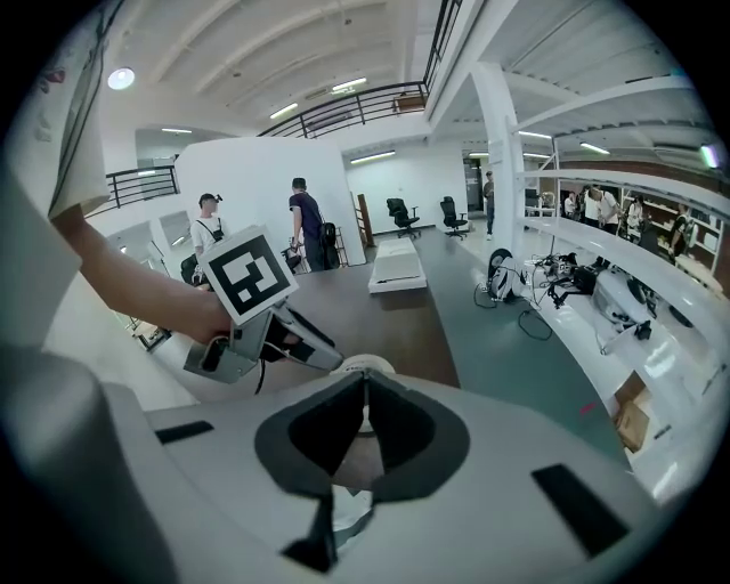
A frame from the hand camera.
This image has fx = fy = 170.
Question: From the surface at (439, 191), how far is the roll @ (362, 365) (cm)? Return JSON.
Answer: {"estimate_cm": 549.0}

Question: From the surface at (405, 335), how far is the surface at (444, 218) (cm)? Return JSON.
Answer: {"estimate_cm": 538.0}

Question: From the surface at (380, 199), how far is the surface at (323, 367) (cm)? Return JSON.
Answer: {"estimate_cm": 526.9}

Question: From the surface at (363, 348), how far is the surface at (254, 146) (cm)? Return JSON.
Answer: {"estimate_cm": 297.4}

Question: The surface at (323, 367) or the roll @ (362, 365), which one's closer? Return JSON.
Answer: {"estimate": "surface at (323, 367)"}

